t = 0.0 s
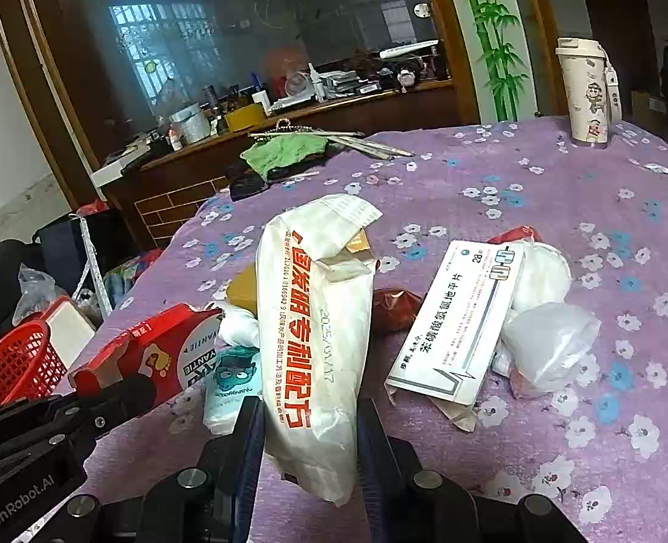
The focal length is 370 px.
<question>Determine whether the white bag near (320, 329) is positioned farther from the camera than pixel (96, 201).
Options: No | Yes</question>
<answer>No</answer>
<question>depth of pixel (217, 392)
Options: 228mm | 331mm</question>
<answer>228mm</answer>
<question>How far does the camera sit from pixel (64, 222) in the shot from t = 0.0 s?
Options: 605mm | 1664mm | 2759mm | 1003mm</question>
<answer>1003mm</answer>
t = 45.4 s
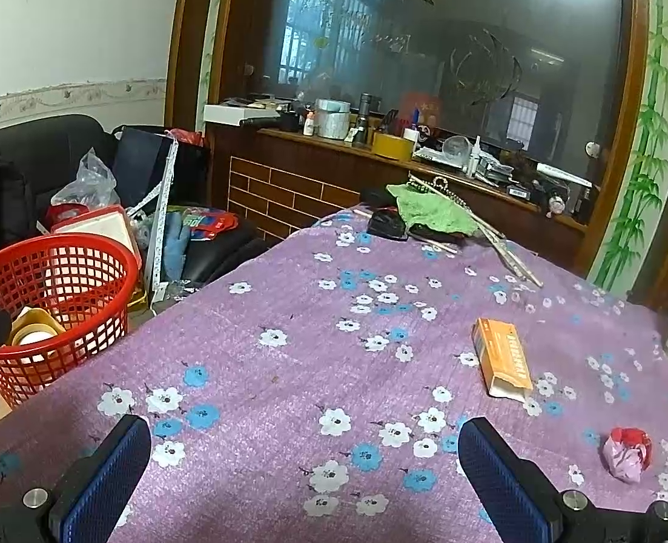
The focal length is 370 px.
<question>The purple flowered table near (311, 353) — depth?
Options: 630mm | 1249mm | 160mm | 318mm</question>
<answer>318mm</answer>
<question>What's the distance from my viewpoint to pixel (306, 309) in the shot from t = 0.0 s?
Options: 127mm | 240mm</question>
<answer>127mm</answer>
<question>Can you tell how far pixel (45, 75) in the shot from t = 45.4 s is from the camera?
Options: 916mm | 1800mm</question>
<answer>916mm</answer>
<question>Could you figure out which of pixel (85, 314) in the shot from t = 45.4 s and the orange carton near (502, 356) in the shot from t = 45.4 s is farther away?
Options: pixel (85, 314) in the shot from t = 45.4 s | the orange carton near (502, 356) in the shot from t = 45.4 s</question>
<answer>pixel (85, 314) in the shot from t = 45.4 s</answer>
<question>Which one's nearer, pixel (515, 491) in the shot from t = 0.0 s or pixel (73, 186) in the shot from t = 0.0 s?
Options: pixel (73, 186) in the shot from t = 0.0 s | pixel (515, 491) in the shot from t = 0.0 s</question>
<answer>pixel (515, 491) in the shot from t = 0.0 s</answer>
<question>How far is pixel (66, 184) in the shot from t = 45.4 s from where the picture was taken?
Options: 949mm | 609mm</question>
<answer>949mm</answer>
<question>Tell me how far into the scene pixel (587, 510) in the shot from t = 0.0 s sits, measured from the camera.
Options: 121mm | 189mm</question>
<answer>121mm</answer>
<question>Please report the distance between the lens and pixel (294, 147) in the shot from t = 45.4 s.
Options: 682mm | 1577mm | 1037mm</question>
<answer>1037mm</answer>
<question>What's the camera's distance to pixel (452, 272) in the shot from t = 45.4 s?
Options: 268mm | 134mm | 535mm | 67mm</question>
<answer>535mm</answer>
